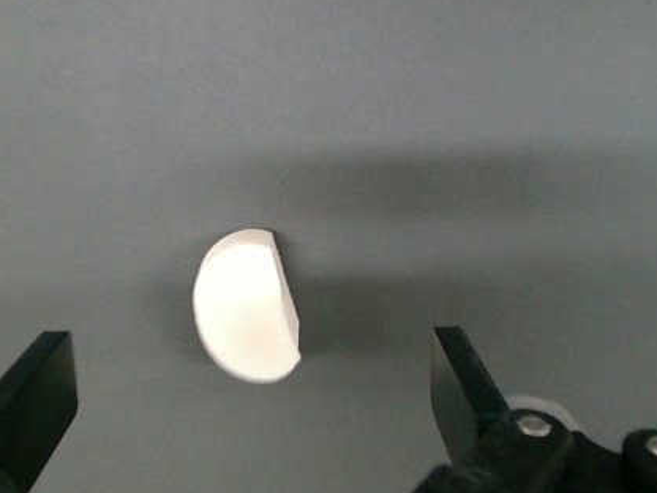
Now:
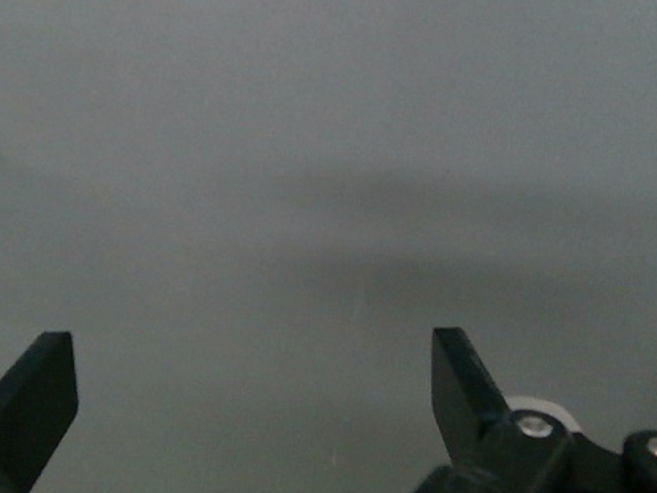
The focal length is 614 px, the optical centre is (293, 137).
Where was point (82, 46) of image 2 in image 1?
[15, 303]
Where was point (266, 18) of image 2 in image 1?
[318, 220]
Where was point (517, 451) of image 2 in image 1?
on the gripper
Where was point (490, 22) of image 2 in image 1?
out of view
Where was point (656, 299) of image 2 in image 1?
out of view
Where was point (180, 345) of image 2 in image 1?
out of view
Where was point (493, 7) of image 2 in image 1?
out of view
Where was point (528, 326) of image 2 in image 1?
out of view
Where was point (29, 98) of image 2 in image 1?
out of view
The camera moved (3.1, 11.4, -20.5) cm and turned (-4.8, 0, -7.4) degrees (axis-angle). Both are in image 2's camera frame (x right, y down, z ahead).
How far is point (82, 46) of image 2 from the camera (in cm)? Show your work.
Same point in image 1: (15, 303)
Lens distortion: small
Corrected for the turn = (15, 303) rotated by (4.8, 0, 7.4) degrees = (4, 213)
Shift in y = 213 - 46 = 167 px
Pixels from centre = 213 - 137 = 76 px
Depth = (focal length * move down - pixels from centre * move ahead) / shift = (614 * 11.4 - 76 * (-20.5)) / 167 = (6999.6 - (-1558)) / 167 = 8557.6 / 167 = 51.2 cm
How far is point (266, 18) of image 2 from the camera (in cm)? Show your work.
Same point in image 1: (318, 220)
Lens distortion: small
Corrected for the turn = (318, 220) rotated by (4.8, 0, 7.4) degrees = (310, 171)
Shift in y = 171 - 18 = 153 px
Pixels from centre = 171 - 137 = 34 px
Depth = (focal length * move down - pixels from centre * move ahead) / shift = (614 * 11.4 - 34 * (-20.5)) / 153 = (6999.6 - (-697)) / 153 = 7696.6 / 153 = 50.3 cm
